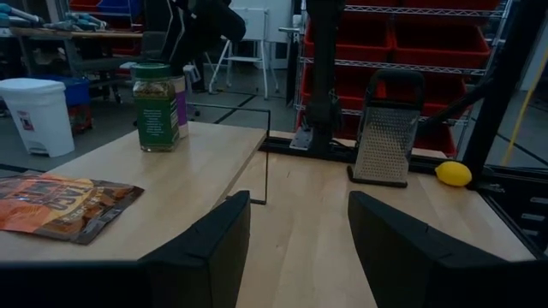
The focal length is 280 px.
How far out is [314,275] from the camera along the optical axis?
379 mm

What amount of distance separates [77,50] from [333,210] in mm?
3892

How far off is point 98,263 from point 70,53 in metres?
3.992

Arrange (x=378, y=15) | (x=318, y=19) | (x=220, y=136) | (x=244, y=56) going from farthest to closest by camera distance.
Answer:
1. (x=244, y=56)
2. (x=378, y=15)
3. (x=318, y=19)
4. (x=220, y=136)

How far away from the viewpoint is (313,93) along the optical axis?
26.20 inches

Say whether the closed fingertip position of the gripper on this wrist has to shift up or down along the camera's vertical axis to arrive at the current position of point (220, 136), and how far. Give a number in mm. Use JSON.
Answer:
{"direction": "up", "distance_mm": 51}

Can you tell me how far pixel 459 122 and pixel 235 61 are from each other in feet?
13.753

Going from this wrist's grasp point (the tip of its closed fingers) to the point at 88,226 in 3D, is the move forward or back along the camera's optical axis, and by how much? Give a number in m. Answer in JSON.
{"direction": "forward", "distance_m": 0.109}

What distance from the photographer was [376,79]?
559mm

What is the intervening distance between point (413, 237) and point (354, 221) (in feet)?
0.105

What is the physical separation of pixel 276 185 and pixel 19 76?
13.166 ft

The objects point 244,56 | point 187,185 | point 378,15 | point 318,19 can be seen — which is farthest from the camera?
point 244,56

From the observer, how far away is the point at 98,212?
233 millimetres

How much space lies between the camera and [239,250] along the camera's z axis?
0.086 meters

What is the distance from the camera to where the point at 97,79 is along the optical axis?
11.500 ft

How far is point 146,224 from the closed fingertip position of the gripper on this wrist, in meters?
0.174

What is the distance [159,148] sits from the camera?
36.8 cm

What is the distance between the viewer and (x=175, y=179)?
1.000 ft

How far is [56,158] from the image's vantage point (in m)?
2.431

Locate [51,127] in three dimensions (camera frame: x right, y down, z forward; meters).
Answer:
(-1.933, -0.258, 2.366)

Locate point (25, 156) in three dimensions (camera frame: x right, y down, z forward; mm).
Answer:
(-2206, 1, 2413)

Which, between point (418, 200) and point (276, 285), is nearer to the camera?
point (276, 285)

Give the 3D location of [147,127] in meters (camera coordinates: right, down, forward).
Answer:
(-0.165, -0.038, 0.356)

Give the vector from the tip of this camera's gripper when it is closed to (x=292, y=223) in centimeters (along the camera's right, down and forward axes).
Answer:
(1.8, 9.7, 37.3)

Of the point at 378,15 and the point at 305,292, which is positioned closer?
the point at 305,292

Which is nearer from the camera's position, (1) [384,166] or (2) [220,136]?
(2) [220,136]

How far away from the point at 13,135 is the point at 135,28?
2102 mm
